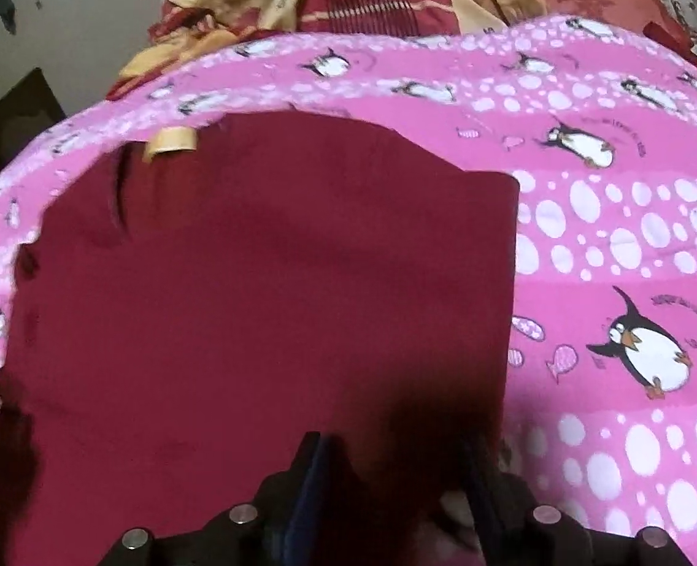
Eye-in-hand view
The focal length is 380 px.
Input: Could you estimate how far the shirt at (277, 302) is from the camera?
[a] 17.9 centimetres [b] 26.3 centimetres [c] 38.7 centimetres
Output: [a] 17.9 centimetres
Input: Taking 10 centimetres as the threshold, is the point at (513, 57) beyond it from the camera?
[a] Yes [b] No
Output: [a] Yes
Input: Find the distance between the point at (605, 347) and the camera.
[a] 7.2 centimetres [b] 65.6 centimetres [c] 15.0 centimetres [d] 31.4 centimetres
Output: [c] 15.0 centimetres
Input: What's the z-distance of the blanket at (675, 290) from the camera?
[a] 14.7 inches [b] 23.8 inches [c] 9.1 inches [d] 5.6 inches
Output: [d] 5.6 inches
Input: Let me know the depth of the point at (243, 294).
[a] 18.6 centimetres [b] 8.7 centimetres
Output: [a] 18.6 centimetres
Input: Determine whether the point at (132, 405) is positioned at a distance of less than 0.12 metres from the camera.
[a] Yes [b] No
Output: [b] No
